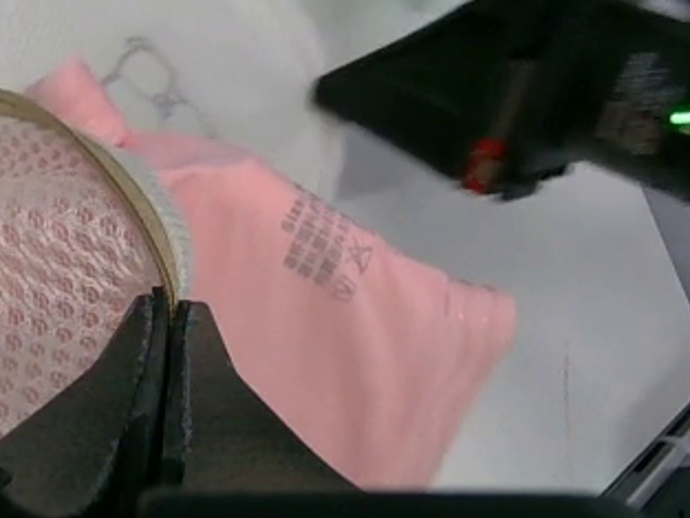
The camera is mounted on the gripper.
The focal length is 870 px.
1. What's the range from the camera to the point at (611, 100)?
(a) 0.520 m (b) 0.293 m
(b) 0.293 m
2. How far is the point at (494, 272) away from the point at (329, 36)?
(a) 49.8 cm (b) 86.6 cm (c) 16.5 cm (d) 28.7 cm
(c) 16.5 cm
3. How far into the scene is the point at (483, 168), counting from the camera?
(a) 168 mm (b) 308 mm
(b) 308 mm
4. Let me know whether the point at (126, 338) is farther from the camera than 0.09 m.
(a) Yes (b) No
(a) Yes
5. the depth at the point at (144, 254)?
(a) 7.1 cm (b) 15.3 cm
(b) 15.3 cm
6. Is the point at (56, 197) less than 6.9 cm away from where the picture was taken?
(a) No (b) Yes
(a) No
